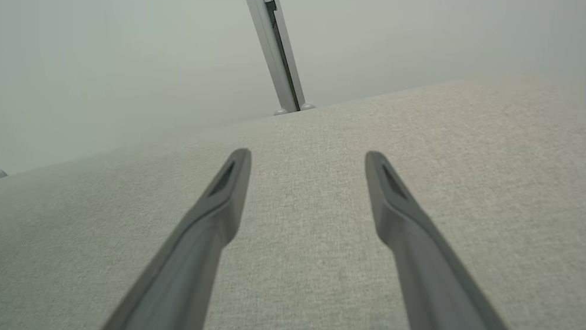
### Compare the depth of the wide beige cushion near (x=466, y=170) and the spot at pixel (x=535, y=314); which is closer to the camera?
spot at pixel (x=535, y=314)

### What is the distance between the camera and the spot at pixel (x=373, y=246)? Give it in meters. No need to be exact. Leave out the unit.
0.20

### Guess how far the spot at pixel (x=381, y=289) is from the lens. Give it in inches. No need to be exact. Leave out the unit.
7

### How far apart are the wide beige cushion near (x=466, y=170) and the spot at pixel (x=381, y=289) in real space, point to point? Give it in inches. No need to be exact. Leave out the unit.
5

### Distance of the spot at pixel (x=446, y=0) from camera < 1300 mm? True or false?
true

